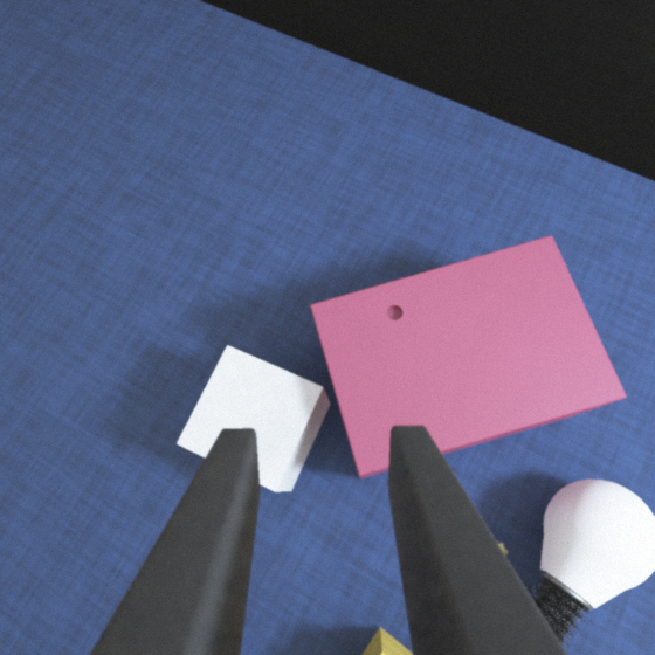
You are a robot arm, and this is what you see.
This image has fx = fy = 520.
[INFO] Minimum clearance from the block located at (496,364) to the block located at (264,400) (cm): 0.5
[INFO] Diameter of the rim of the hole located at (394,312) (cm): 0.7
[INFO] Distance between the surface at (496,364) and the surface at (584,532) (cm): 8.4
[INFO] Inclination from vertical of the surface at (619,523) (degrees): 76
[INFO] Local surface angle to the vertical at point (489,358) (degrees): 90
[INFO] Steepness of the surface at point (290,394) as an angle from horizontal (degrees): 0
